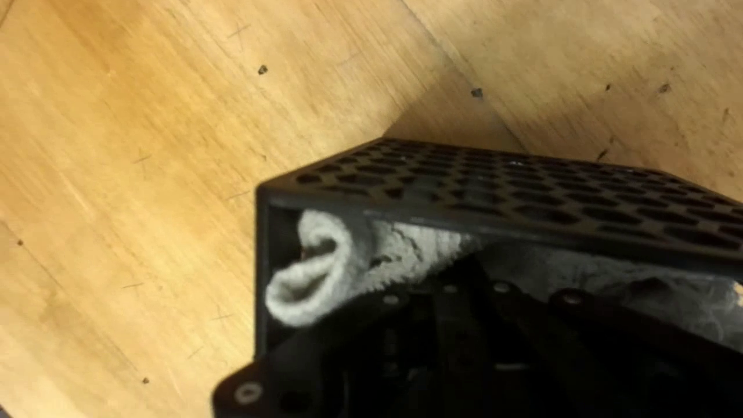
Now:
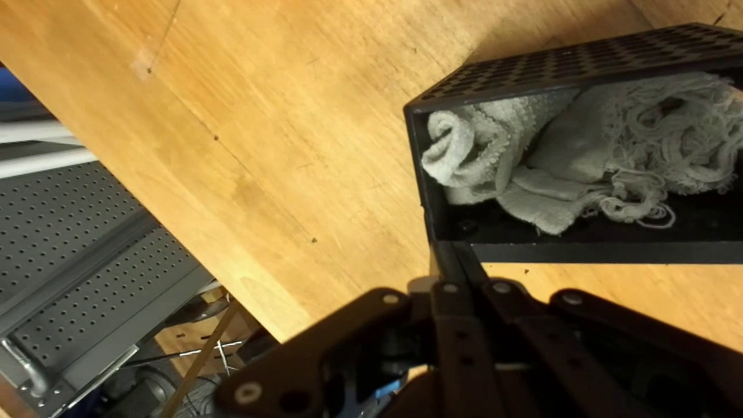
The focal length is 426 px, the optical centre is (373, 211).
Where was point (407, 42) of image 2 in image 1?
[255, 147]
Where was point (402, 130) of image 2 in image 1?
[252, 250]
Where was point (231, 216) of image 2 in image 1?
[38, 343]
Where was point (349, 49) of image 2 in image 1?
[186, 148]
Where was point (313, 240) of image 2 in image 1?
[144, 380]
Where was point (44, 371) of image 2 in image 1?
out of view
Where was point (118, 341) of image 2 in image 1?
out of view
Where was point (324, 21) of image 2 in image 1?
[156, 113]
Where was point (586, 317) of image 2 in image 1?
on the gripper
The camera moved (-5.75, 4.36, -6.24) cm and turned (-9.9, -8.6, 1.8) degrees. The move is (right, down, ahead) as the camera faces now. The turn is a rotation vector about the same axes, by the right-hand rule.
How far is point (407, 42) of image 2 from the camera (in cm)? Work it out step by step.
Match in image 1: (255, 147)
Lens distortion: small
Without the rotation = (255, 147) rotated by (9.9, 8.6, -1.8) degrees = (315, 75)
Disparity in x = 315 - 407 = -92 px
Pixels from centre = 315 - 373 = -58 px
Depth = (focal length × move right - pixels from centre × move ahead) / disparity = (426 × (-5.75) - (-58) × (-6.24)) / (-92) = (-2449.5 - 361.92) / (-92) = -2811.42 / (-92) = 30.6 cm
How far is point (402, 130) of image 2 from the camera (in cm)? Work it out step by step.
Match in image 1: (252, 250)
Lens distortion: small
Without the rotation = (252, 250) rotated by (9.9, 8.6, -1.8) degrees = (319, 179)
Disparity in x = 319 - 402 = -83 px
Pixels from centre = 319 - 373 = -54 px
Depth = (focal length × move right - pixels from centre × move ahead) / disparity = (426 × (-5.75) - (-54) × (-6.24)) / (-83) = (-2449.5 - 336.96) / (-83) = -2786.46 / (-83) = 33.6 cm
